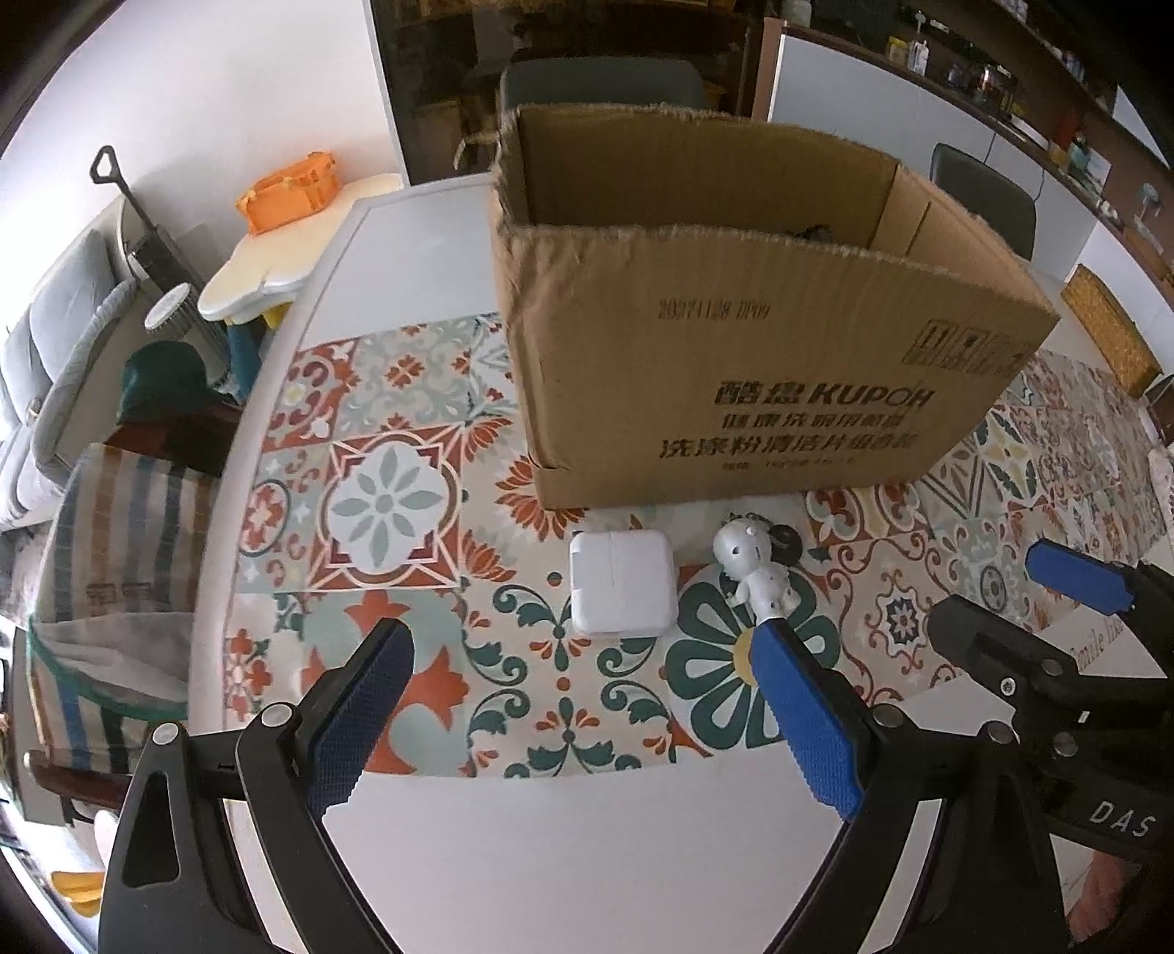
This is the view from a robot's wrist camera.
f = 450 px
Of the two, the cardboard box at [695, 352] and the small white figurine at [743, 541], the one nearest the camera is the cardboard box.
A gripper closing on the white power adapter at [621, 574] needs an opening of about 1.7 inches.
The cardboard box at [695, 352] lies at a distance from the white power adapter at [621, 574] of about 3.7 inches.
The photo places the white power adapter at [621, 574] at a depth of 7.2 inches.
